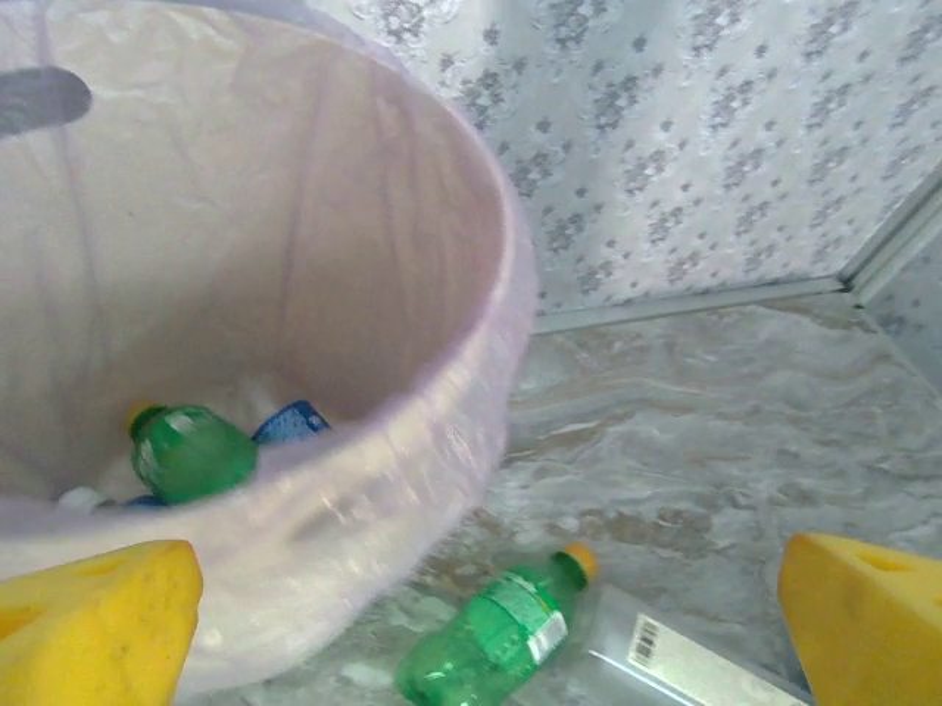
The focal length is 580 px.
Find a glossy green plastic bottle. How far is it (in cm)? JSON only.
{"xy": [493, 647], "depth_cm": 34.5}
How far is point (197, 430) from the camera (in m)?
0.367
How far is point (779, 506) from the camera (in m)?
0.516
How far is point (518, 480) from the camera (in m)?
0.484
